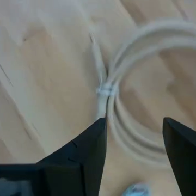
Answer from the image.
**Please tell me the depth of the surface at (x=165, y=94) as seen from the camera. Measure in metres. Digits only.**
0.184

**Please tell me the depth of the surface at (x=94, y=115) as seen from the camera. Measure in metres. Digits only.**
0.209

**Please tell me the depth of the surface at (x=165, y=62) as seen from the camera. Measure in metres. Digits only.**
0.181

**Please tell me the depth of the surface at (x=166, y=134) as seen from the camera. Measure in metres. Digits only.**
0.095

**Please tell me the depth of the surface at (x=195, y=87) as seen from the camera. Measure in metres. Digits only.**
0.173

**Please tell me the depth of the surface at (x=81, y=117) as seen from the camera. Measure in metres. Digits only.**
0.215

